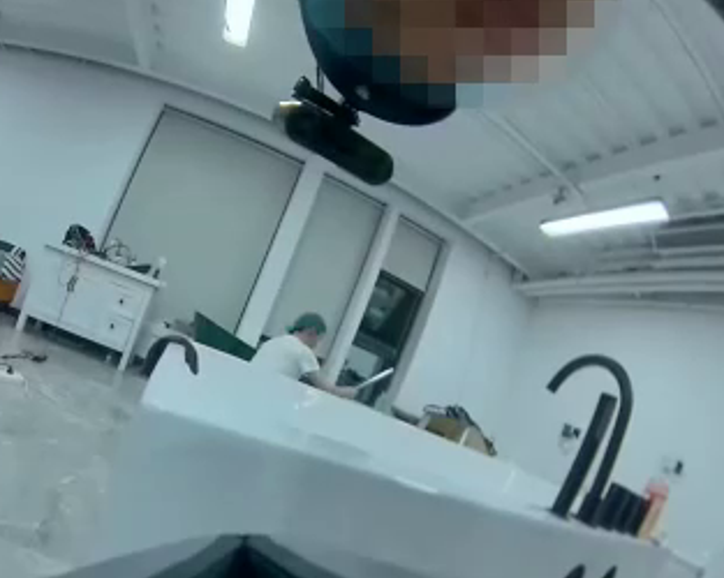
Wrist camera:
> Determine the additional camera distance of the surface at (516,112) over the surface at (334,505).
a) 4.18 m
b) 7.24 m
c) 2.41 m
c) 2.41 m
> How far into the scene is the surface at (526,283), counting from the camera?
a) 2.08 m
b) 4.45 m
b) 4.45 m
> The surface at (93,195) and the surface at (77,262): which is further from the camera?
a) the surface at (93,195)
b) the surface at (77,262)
a) the surface at (93,195)
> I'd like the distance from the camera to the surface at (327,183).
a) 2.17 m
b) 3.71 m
b) 3.71 m
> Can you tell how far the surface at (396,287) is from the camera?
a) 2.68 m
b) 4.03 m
b) 4.03 m
